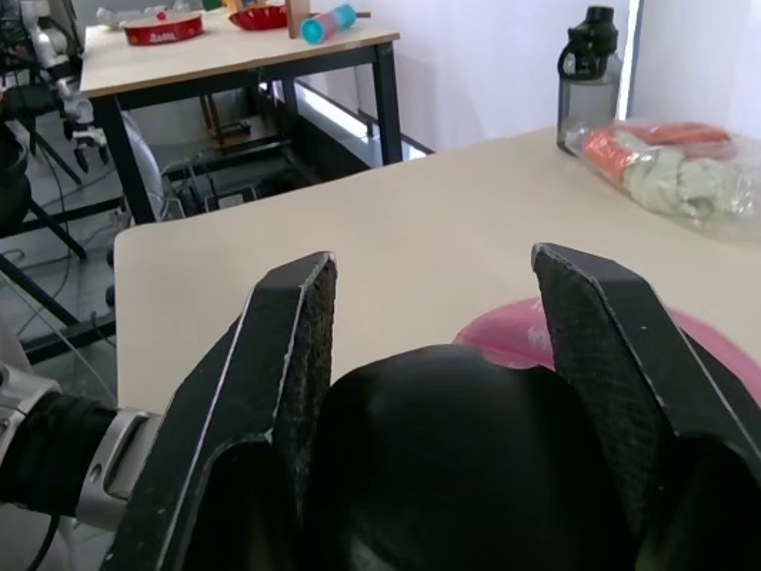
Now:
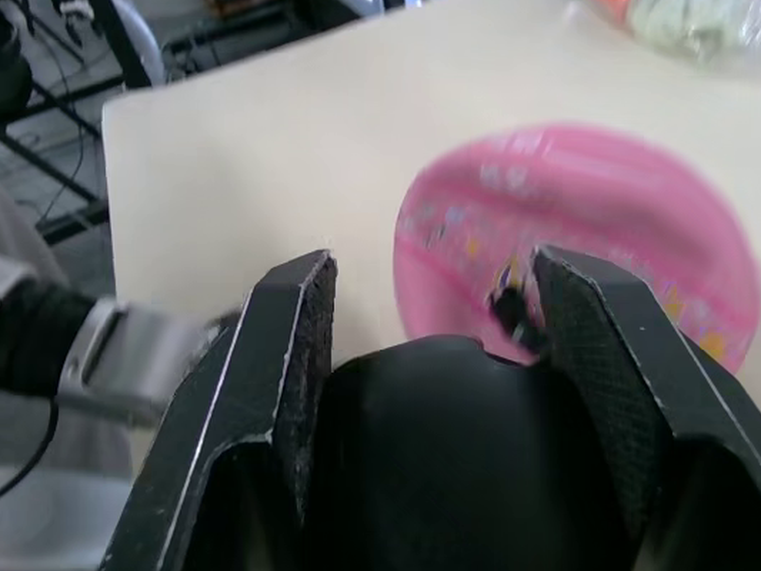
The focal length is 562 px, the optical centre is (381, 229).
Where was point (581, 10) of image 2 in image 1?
[580, 171]
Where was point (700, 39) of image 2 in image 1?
[694, 205]
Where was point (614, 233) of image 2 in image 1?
hidden
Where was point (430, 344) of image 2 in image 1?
on the gripper
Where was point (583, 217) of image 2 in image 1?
hidden
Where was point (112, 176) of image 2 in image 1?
[122, 306]
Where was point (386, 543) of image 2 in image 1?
on the gripper
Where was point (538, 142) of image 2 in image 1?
hidden
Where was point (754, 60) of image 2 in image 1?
[747, 227]
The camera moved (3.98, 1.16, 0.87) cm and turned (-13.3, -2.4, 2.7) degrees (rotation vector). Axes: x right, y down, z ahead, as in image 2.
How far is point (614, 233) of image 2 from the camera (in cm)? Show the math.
In image 1: hidden, so can't triangulate
Depth by eye: about 24.8 cm
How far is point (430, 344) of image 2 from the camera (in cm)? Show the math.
In image 1: it moves with the camera, so can't triangulate
Depth by eye: about 8.1 cm
